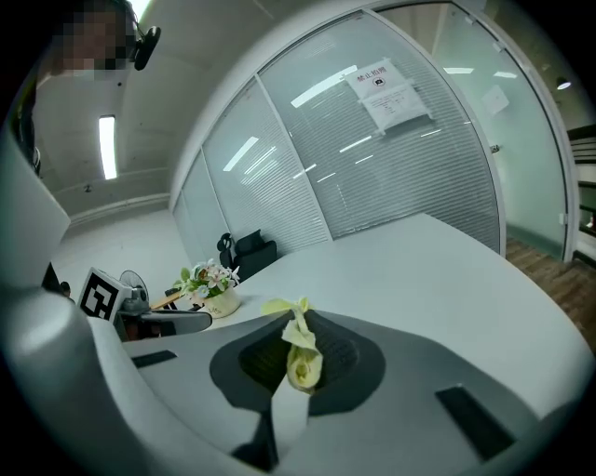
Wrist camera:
Query: How much distance separates the camera from the spot at pixel (398,244)? Use a full sentence.
Result: In this image, the depth of the spot at pixel (398,244) is roughly 426mm.
Query: How long would a straight line from the spot at pixel (266,284) to the spot at pixel (354,133) be? Reply in plain English.
Result: Straight-line distance, the spot at pixel (266,284) to the spot at pixel (354,133): 972mm.
Query: Depth reading at the spot at pixel (312,272)? Use a full sentence.
Result: Relative to the camera, the spot at pixel (312,272) sits at a depth of 521mm.
Query: Let me know the depth of the spot at pixel (266,284). Use a full sentence.
Result: From the viewpoint of this photo, the spot at pixel (266,284) is 589mm away.
Query: Need to know if the spot at pixel (354,133) is further from the camera than the spot at pixel (218,293). Reply YES or NO.
Result: YES
Query: Can you measure the spot at pixel (398,244) to the spot at pixel (218,293)? Use a full sentence.
Result: The actual distance between the spot at pixel (398,244) and the spot at pixel (218,293) is close to 624mm.
Query: Say which is nearer to the lens: the spot at pixel (282,161) or the spot at pixel (424,176). Use a full sentence.
Result: Checking the spot at pixel (282,161) against the spot at pixel (424,176), the one with less depth is the spot at pixel (424,176).
